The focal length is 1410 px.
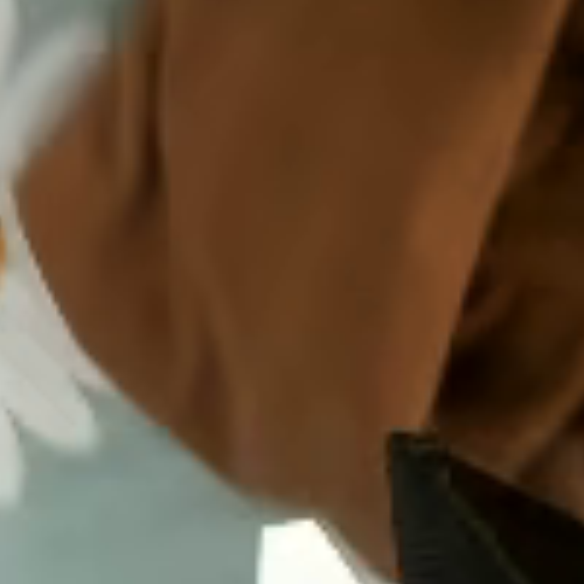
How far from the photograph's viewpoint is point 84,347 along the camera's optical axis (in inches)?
11.61

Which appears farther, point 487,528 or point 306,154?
point 306,154

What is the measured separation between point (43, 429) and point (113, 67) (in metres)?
0.079

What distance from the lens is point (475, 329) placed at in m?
0.329

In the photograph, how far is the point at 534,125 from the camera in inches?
12.74

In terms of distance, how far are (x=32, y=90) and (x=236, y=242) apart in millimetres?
52

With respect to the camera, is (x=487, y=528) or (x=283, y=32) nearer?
(x=487, y=528)

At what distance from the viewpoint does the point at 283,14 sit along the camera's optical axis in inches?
11.04

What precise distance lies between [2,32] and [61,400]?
7.9 cm

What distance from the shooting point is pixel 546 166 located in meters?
0.325

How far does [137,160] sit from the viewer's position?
289 millimetres

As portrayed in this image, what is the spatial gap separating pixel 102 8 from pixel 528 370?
12.8 centimetres

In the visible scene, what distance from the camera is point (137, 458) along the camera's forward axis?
1.018 ft

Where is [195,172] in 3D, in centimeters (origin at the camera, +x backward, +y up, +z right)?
(-28.8, 2.5, -2.0)

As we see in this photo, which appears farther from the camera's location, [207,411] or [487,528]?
[207,411]

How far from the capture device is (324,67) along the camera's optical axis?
279mm

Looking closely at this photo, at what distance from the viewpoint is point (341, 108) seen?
278mm

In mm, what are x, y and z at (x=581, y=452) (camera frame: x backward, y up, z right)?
(-337, -37, 66)

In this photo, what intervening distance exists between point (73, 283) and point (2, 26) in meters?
0.055

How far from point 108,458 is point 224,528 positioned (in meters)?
0.035

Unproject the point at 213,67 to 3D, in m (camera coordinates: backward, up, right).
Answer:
(-0.284, 0.046, -0.016)
